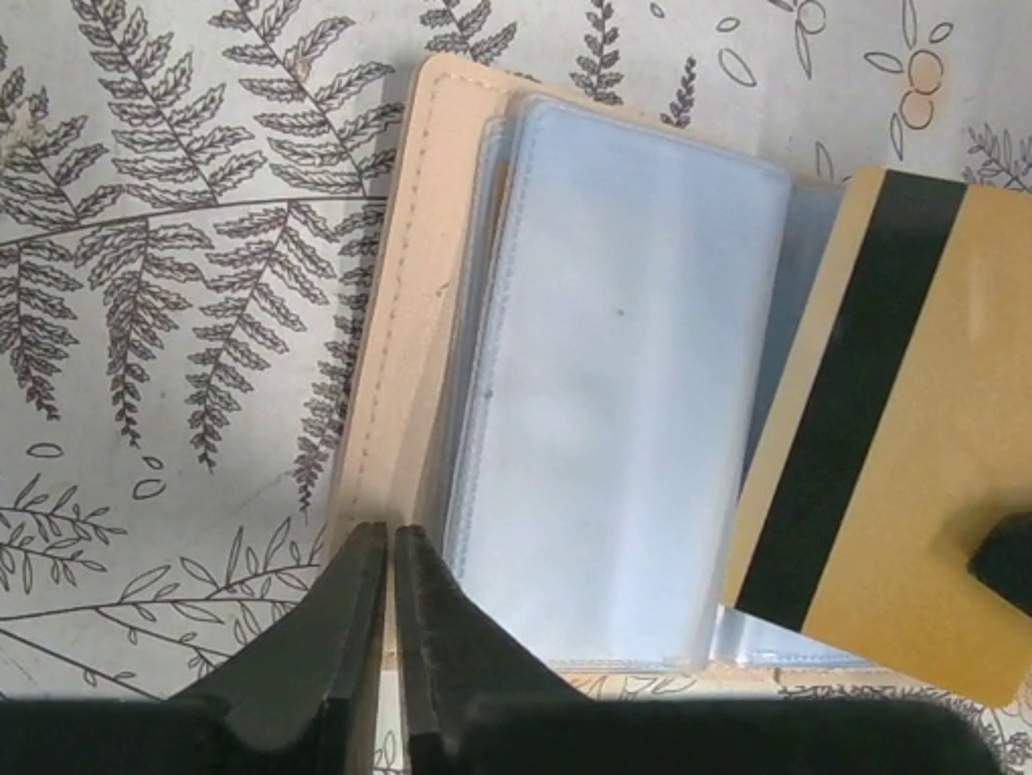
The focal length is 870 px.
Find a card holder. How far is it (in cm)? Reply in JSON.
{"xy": [599, 454], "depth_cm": 15.1}
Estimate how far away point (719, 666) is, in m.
0.167
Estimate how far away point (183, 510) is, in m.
0.143
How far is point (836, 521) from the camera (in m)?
0.155
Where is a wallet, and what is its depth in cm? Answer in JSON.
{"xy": [731, 375], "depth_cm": 15.7}
